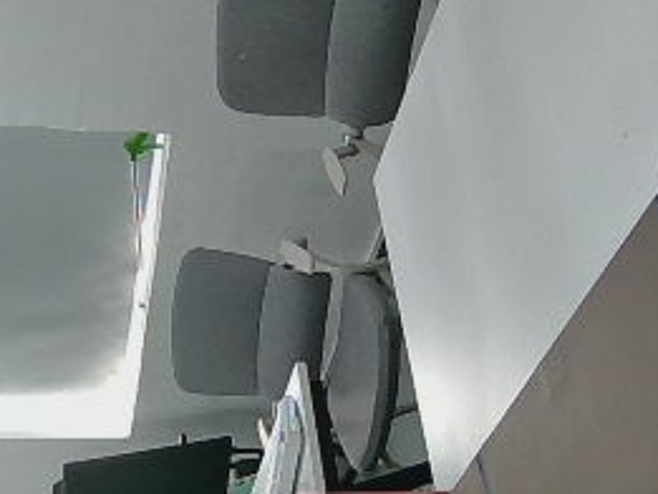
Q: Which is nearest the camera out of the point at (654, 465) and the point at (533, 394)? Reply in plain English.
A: The point at (654, 465) sits closer.
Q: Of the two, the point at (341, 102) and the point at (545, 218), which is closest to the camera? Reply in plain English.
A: The point at (545, 218) is closer.
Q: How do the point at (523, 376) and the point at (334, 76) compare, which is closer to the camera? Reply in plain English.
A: Should be the point at (523, 376).
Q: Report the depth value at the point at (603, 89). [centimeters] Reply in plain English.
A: Roughly 115 cm from the viewpoint.
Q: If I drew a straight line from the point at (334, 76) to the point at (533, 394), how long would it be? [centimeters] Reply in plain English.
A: I'd say 165 cm.
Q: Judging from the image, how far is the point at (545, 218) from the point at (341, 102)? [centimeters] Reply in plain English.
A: About 138 cm.
